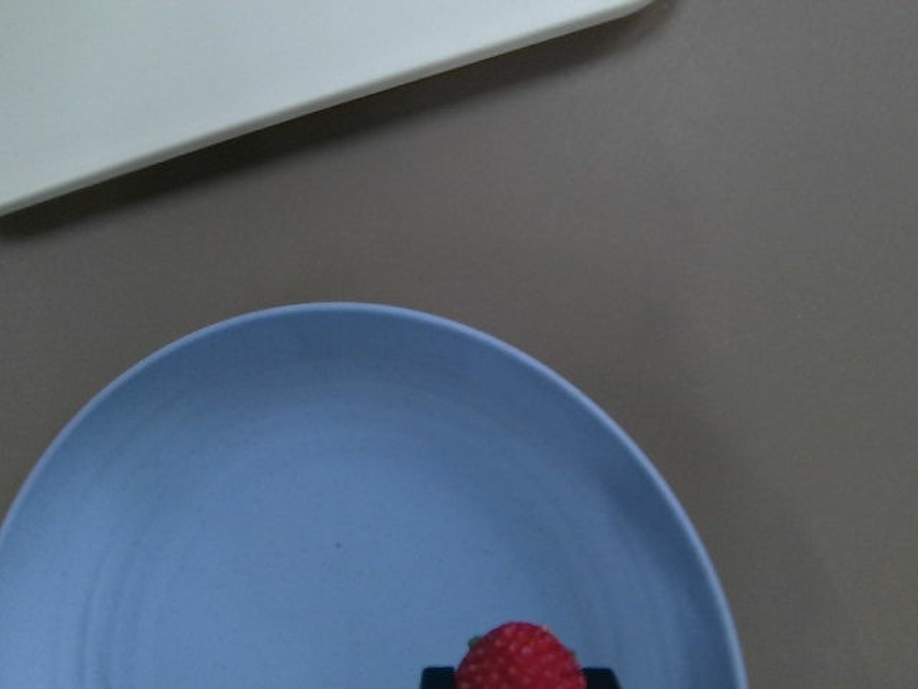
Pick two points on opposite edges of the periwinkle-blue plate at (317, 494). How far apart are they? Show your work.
Actual size ≈ 19.2 cm
Edges: (19, 496), (672, 496)
Apparent size = 672 - 19 = 653 px
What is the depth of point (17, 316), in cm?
24.7
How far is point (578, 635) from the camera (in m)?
0.20
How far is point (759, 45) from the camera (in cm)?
21.8
